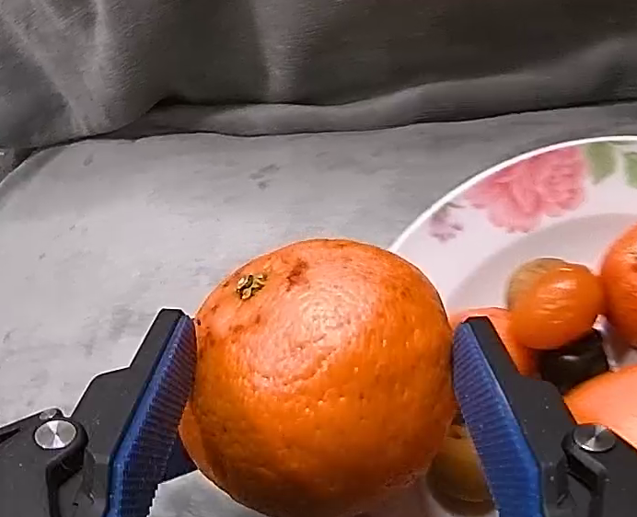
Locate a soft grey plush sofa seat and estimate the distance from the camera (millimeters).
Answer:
[167,226], 333 millimeters

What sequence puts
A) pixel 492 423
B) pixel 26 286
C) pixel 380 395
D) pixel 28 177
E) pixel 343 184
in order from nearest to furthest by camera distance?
pixel 492 423, pixel 380 395, pixel 343 184, pixel 26 286, pixel 28 177

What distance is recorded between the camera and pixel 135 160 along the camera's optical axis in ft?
1.287

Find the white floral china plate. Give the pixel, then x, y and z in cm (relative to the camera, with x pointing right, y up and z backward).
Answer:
[535,176], at (8.1, 2.9, -20.0)

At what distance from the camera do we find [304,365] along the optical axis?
11.6 centimetres

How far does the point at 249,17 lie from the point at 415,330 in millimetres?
227

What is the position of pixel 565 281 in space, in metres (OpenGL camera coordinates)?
(0.073, -0.008, -0.157)

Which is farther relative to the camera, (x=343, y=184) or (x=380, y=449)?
(x=343, y=184)

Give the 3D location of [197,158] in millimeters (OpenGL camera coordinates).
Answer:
(-78, 63, -356)

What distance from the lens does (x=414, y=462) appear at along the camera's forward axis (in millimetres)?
124

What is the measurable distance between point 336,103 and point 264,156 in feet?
0.171

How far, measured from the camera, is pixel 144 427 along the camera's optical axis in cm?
8.7

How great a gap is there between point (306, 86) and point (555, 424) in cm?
26.7

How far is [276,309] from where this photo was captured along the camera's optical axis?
4.87 inches

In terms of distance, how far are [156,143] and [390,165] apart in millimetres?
195

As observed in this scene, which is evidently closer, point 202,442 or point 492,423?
point 492,423

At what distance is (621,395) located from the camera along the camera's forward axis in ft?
0.392

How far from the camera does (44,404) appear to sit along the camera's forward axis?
0.994 feet

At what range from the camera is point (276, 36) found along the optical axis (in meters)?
0.285
